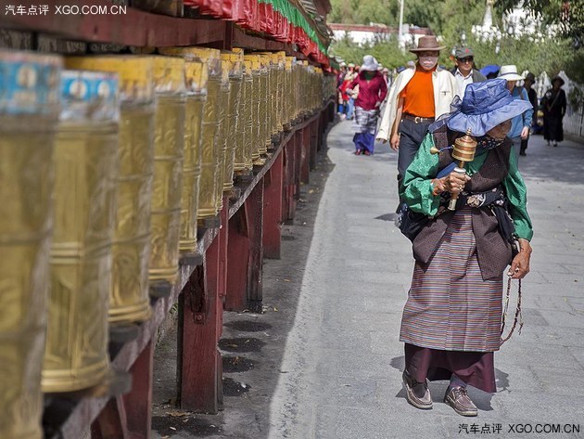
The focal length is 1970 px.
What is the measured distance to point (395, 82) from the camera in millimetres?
18005

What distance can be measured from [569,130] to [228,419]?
45.8 m

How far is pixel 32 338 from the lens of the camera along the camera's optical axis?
115 inches

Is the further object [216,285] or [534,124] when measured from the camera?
[534,124]

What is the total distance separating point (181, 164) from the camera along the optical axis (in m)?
4.80

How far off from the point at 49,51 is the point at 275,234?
10.9 m

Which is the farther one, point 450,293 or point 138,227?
point 450,293

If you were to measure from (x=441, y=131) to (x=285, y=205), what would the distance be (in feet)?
36.7

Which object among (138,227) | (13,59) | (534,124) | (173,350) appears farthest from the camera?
(534,124)

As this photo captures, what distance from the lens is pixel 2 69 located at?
2602 mm

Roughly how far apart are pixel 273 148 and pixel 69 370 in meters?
9.15

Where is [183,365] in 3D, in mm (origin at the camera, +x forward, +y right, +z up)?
(9134, -505, -675)

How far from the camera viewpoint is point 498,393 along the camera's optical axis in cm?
1031

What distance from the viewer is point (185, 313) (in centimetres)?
882

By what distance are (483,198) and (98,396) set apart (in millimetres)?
5713

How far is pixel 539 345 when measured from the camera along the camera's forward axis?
1215 cm

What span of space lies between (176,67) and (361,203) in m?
19.7

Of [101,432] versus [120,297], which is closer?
[120,297]

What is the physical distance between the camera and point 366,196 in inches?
1013

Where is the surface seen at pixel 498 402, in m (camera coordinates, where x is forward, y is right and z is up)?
(10.03, 1.05, -0.93)

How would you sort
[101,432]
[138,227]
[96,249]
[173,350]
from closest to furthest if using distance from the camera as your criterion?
[96,249] → [138,227] → [101,432] → [173,350]

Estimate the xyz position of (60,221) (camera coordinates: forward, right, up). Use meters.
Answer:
(3.28, -0.39, 0.00)

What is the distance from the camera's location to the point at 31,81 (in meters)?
2.70
